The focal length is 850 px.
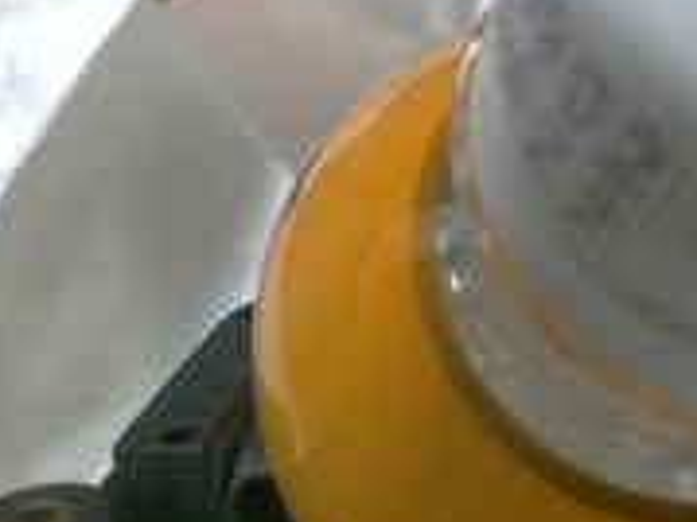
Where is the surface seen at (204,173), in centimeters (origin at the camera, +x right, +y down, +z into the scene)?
(-2.9, -1.8, 18.8)

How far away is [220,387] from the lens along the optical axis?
0.08m

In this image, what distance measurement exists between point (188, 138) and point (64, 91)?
4.8 cm

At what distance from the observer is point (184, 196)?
189 millimetres

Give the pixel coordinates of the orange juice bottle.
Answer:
(453, 410)

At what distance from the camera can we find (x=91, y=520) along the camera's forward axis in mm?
70

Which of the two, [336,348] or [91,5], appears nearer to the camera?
[336,348]

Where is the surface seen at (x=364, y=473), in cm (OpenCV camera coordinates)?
(0.1, 1.7, 6.8)

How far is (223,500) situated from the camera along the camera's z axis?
0.07 m

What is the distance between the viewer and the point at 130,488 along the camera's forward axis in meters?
0.07

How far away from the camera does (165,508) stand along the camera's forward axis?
0.07 meters

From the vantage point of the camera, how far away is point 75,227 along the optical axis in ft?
0.59

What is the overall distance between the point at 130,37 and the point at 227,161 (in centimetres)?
3.2

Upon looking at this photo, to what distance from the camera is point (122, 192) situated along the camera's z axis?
7.18 inches

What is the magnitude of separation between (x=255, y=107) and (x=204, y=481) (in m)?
0.14
